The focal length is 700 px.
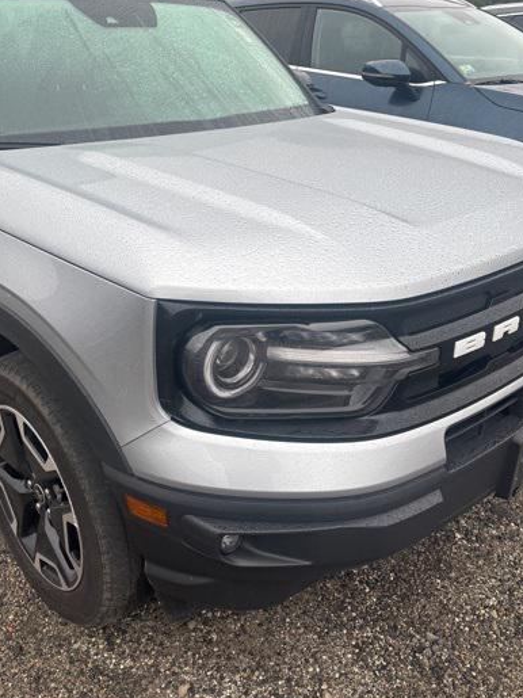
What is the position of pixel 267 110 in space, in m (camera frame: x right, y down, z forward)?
(0.02, -0.95, 2.74)

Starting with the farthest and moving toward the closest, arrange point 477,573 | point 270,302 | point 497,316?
point 477,573
point 497,316
point 270,302

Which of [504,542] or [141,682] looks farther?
[504,542]

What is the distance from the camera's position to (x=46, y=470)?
1871 millimetres

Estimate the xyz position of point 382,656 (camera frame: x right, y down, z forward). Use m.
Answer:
(0.34, 0.88, 2.04)

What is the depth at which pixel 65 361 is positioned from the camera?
5.31 feet

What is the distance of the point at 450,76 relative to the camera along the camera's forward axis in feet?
15.3

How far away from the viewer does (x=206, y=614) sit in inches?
85.4

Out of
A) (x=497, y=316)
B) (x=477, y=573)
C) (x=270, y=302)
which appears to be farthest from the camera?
(x=477, y=573)

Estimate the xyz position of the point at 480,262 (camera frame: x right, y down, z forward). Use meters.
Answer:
(0.51, -0.20, 1.63)

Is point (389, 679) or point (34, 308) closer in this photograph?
point (34, 308)

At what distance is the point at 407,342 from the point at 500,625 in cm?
113

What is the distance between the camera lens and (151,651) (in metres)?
2.04

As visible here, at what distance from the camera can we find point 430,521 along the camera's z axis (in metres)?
1.65

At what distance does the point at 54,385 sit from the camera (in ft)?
5.52

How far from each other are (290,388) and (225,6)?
2.43m

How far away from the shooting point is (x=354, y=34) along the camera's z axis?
511cm

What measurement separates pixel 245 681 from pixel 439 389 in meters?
0.99

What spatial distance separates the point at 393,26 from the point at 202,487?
4.35 meters

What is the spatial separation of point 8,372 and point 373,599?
131 centimetres

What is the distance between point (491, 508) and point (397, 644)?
77 centimetres

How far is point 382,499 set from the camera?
151 cm
